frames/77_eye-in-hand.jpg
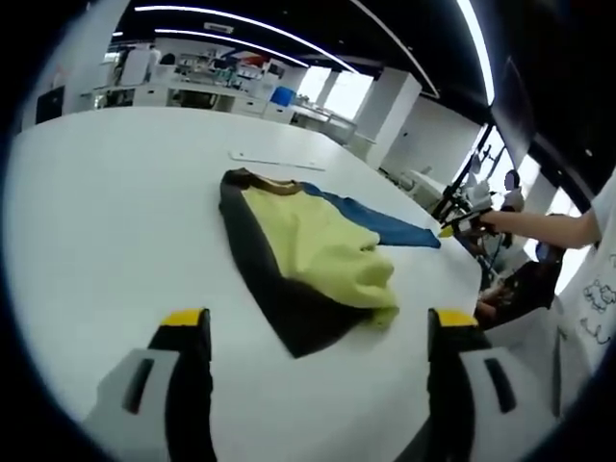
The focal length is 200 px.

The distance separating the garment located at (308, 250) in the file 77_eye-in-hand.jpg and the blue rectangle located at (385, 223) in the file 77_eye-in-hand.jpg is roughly 1.0 ft.
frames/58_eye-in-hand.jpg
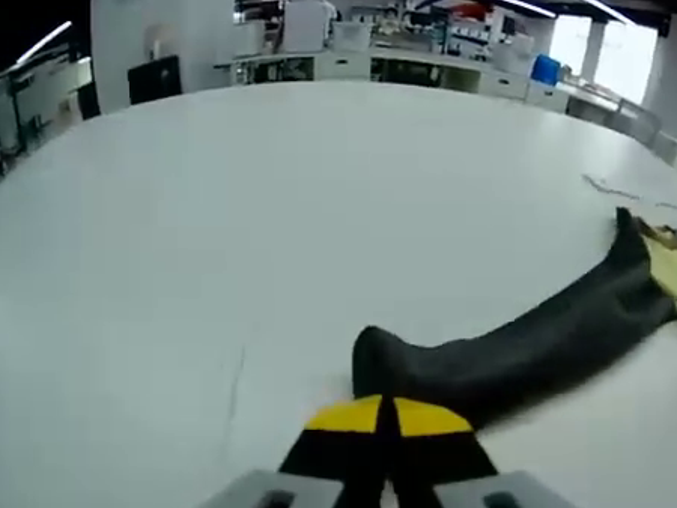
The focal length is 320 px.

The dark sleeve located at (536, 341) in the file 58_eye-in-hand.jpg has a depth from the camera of 0.5 ft.
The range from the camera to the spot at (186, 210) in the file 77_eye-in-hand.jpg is 0.8 ft.
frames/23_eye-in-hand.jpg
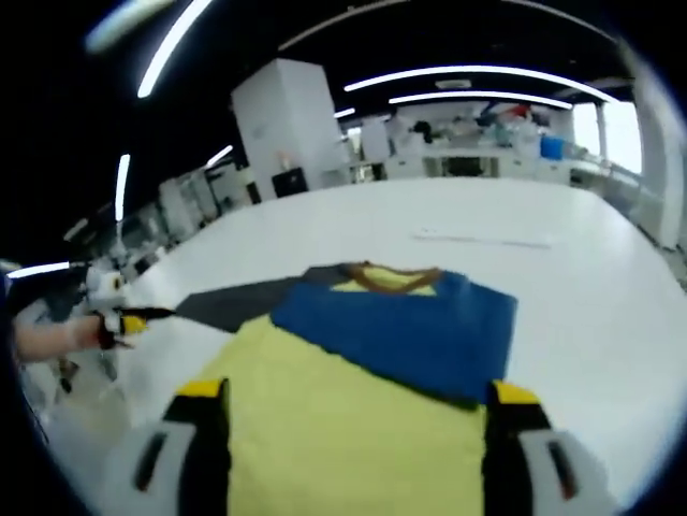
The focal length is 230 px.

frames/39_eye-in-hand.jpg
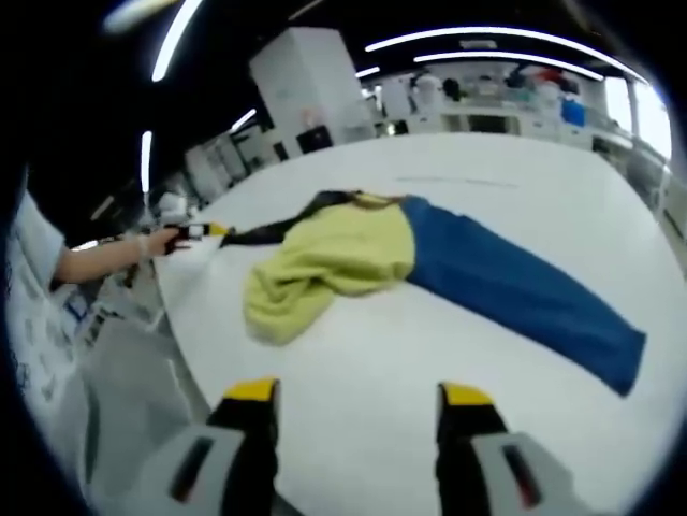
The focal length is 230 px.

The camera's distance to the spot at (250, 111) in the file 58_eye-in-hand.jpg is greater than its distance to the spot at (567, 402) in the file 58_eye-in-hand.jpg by 1.5 ft.
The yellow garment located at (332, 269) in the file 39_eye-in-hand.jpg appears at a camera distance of 0.9 ft.
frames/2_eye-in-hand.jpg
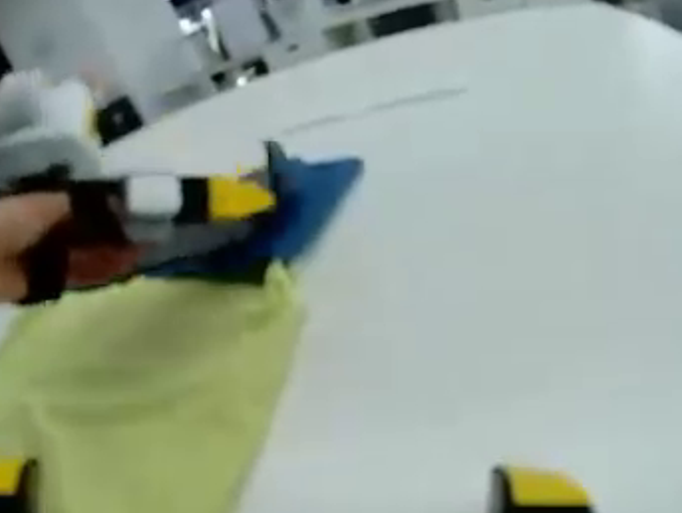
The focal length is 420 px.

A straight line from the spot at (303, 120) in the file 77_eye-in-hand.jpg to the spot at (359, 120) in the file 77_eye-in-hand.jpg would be 5.9 ft long.
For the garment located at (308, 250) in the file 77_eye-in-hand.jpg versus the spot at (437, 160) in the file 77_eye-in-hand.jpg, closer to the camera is the garment located at (308, 250) in the file 77_eye-in-hand.jpg.
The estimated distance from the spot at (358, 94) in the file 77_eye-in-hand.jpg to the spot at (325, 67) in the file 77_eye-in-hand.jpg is 6.4 ft.
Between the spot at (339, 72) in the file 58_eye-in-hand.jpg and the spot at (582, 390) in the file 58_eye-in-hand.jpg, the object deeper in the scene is the spot at (339, 72) in the file 58_eye-in-hand.jpg.
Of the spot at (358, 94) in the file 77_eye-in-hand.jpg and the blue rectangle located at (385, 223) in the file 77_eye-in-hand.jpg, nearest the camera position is the blue rectangle located at (385, 223) in the file 77_eye-in-hand.jpg.
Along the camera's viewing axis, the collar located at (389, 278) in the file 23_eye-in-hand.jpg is 1.1 ft out.
